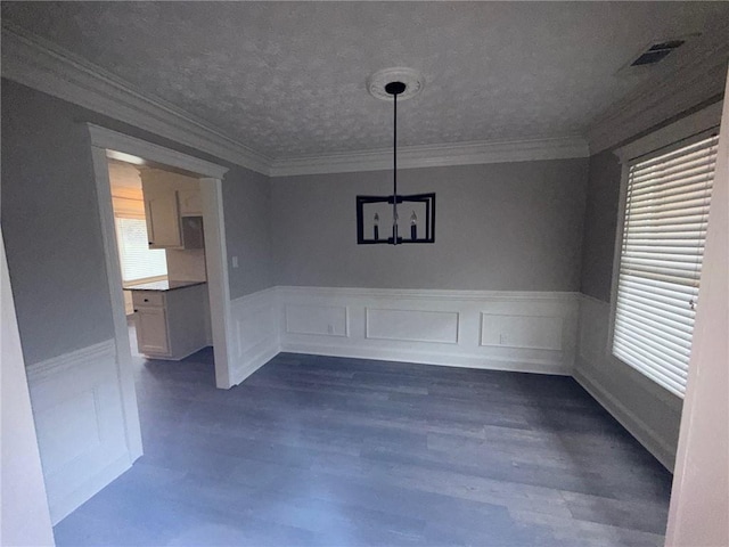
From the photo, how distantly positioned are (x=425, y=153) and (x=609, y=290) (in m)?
2.12

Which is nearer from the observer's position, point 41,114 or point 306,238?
point 41,114

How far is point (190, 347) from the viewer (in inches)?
158

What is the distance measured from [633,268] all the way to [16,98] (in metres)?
3.92

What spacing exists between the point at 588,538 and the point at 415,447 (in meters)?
1.01

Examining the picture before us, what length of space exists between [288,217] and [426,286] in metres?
1.86

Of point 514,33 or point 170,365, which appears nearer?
point 514,33

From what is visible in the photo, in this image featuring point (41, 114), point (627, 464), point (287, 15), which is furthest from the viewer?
point (627, 464)

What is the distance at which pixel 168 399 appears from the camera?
288cm

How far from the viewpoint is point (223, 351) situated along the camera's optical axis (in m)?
3.07

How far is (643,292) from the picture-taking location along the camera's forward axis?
7.33 feet

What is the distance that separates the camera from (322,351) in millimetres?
3932

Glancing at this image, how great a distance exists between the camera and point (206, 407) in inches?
108

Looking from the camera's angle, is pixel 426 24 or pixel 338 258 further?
pixel 338 258

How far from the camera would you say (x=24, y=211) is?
1.52 metres

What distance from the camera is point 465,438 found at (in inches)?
90.6

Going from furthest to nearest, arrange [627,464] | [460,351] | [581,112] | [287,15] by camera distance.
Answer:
[460,351] > [581,112] > [627,464] > [287,15]

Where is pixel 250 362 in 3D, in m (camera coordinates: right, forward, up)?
(-1.26, 3.40, -0.99)

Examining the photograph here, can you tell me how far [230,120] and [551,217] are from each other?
313 centimetres

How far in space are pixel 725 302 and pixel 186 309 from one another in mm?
4517

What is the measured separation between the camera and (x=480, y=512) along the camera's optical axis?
1.69 m

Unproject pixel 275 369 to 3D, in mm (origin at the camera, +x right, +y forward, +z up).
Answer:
(-1018, 3510, -1096)

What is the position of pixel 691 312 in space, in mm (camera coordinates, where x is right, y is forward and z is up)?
(1920, 1808, -230)
